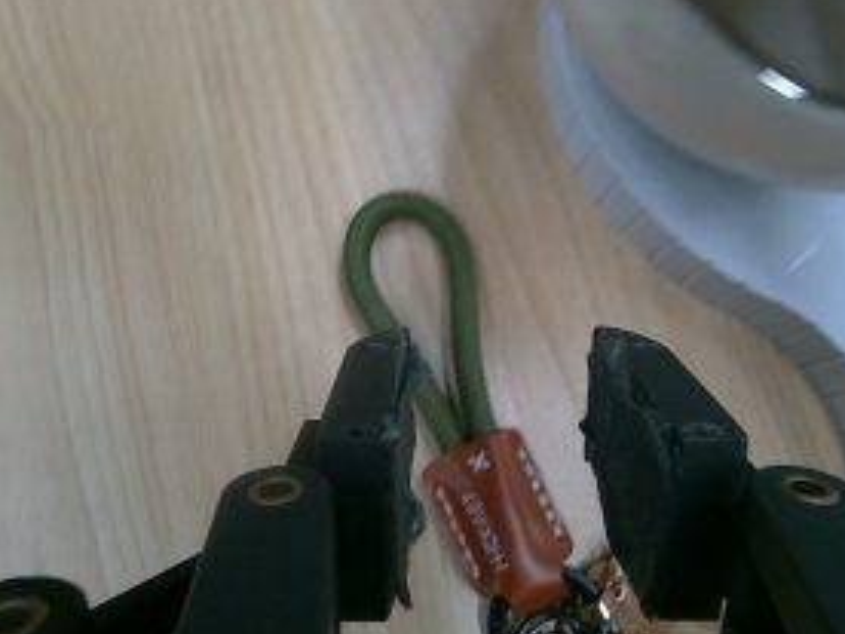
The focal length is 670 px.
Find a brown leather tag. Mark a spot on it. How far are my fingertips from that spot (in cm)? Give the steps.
Where the fingertips would meet: at (501, 387), depth ≈ 11.2 cm
Brown leather tag: at (488, 494), depth ≈ 14.6 cm
Ahead = object depth - fingertip depth = 14.6 - 11.2 = 3.4 cm
Right of the fingertips ≈ 0.0 cm
Down from the fingertips ≈ 2.6 cm
Distance = √(ahead² + right² + down²) = √(3.4² + 0.0² + 2.6²) = 4.3 cm
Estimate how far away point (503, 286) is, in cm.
17.0
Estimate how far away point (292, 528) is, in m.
0.063
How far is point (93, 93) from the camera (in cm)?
16.7
